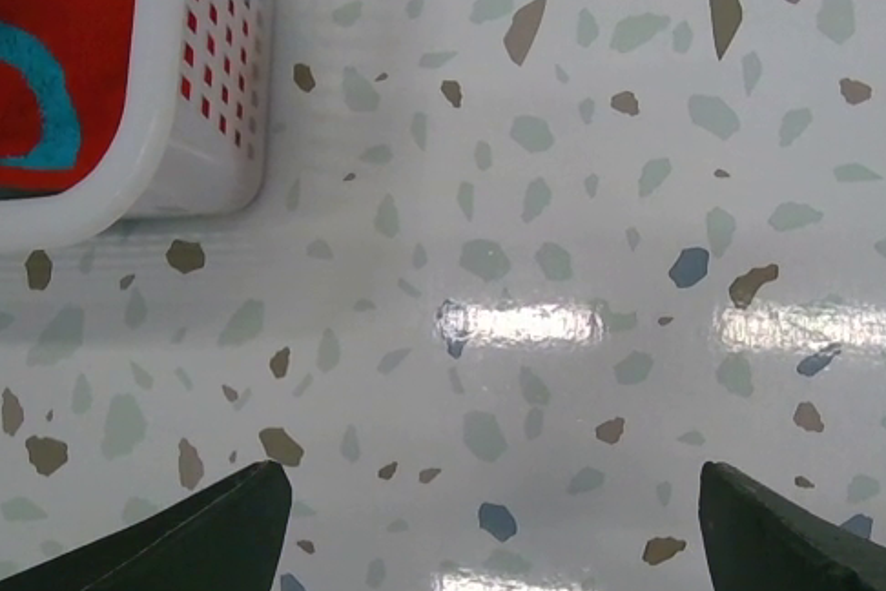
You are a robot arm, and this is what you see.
(1) Tell me how much farther the gripper must advance to line up with the towel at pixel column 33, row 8. (Unit: m) Round it. Digits only.
Solution: 0.20
(2) In which direction and by how much should the end effector translate sideways to align with the towel? (Unit: m) Round it. Digits only. Positive means right.
Solution: -0.18
